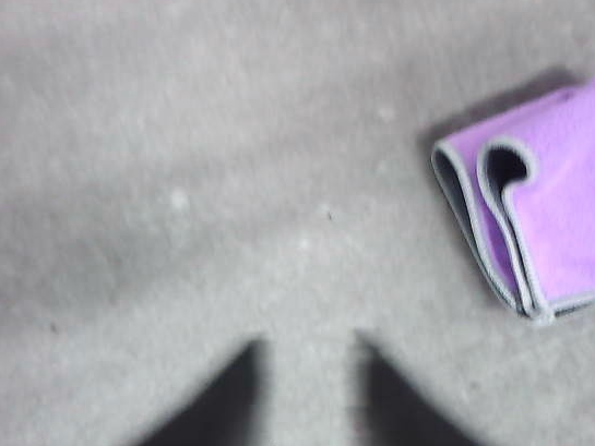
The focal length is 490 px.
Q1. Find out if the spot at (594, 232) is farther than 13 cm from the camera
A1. Yes

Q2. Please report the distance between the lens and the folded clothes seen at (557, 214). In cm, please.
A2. 28.2 cm

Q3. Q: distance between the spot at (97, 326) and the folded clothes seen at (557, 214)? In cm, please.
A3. 25.6 cm

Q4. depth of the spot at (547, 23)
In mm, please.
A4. 314 mm

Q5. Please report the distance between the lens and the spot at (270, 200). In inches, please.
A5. 10.7 in

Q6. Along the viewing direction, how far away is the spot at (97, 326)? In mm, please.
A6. 248 mm

